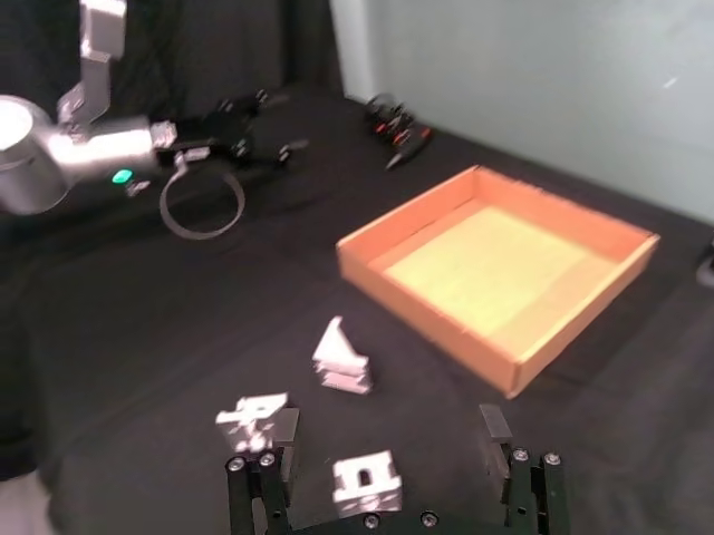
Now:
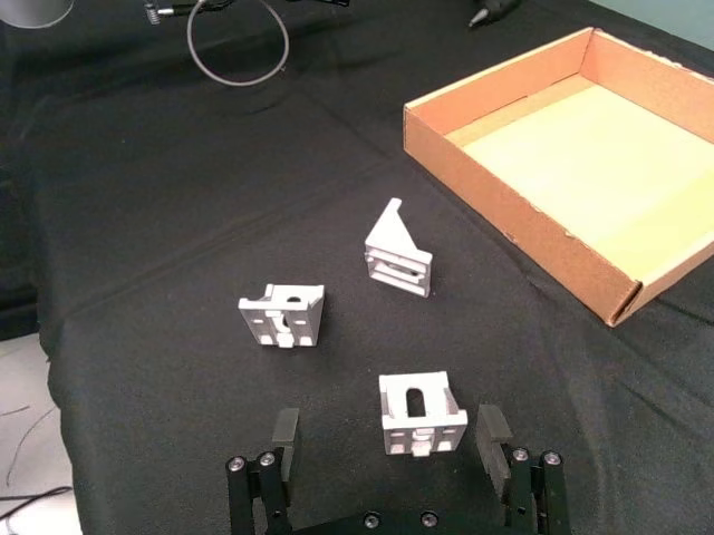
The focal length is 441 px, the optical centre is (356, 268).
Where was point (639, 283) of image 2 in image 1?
[516, 364]
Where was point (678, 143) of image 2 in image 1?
[549, 247]
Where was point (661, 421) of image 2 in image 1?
hidden
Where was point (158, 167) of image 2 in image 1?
[140, 310]
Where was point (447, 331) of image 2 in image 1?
[387, 419]
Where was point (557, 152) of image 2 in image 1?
[460, 263]
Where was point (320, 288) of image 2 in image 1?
[283, 396]
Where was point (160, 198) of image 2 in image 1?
[143, 337]
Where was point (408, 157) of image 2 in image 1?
[346, 281]
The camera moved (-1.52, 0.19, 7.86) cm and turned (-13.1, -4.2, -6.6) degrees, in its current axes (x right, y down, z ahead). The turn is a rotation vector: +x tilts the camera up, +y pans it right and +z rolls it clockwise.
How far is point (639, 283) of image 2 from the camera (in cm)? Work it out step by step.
Match in image 1: (516, 364)
Lens distortion: small
Corrected for the turn = (516, 364) rotated by (13.1, 4.2, 6.6) degrees = (542, 283)
Disparity in x = 542 − 639 = -97 px
Pixels from centre = 542 − 356 = 186 px
Depth = (focal length × move right − pixels from centre × move ahead) ÷ disparity = (441 × (-1.52) − 186 × 7.86) ÷ (-97) = (-670.32 − 1461.96) ÷ (-97) = -2132.28 ÷ (-97) = 22.0 cm
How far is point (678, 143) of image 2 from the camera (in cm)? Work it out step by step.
Match in image 1: (549, 247)
Lens distortion: small
Corrected for the turn = (549, 247) rotated by (13.1, 4.2, 6.6) degrees = (603, 167)
Disparity in x = 603 − 678 = -75 px
Pixels from centre = 603 − 356 = 247 px
Depth = (focal length × move right − pixels from centre × move ahead) ÷ disparity = (441 × (-1.52) − 247 × 7.86) ÷ (-75) = (-670.32 − 1941.42) ÷ (-75) = -2611.74 ÷ (-75) = 34.8 cm
